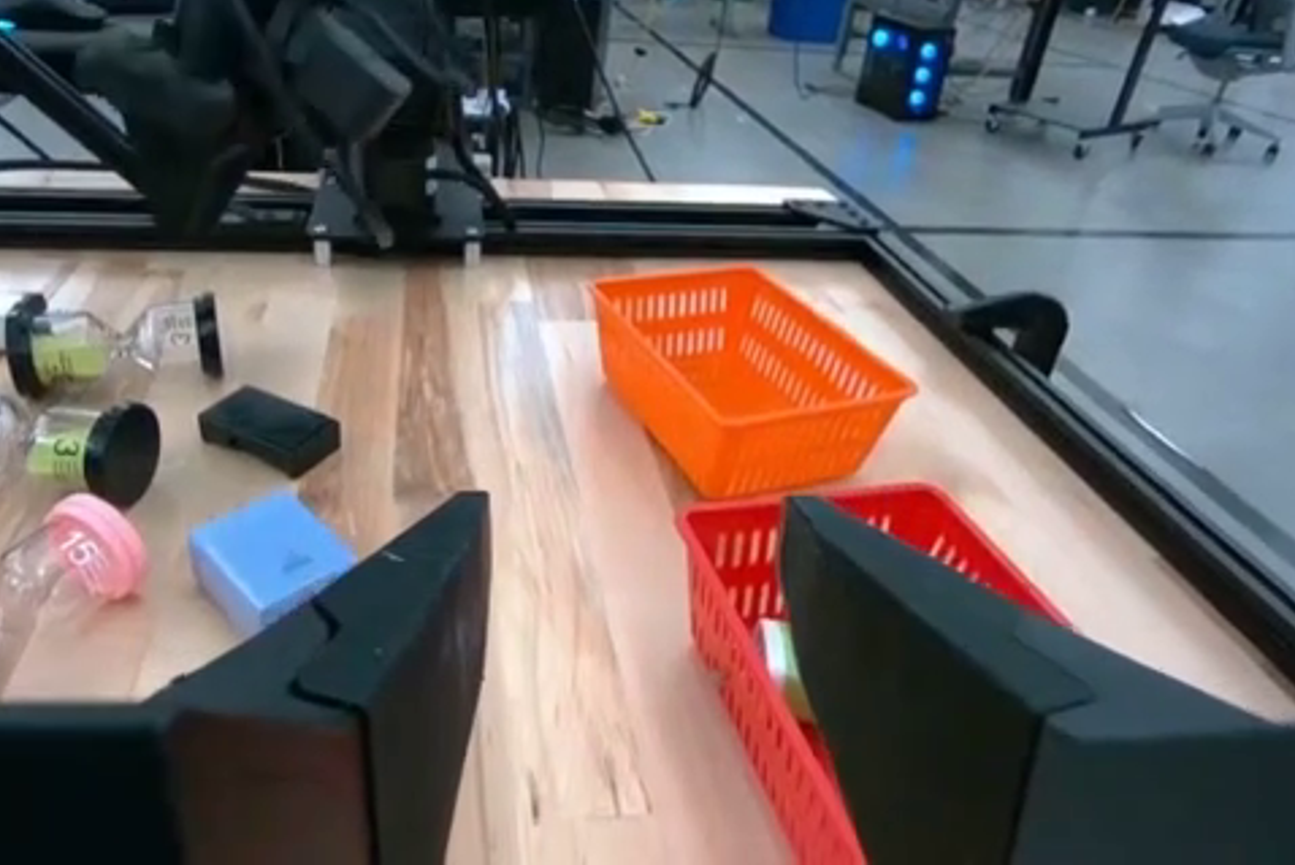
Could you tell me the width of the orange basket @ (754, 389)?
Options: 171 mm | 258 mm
171 mm
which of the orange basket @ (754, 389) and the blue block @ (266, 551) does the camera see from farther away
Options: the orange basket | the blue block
the orange basket
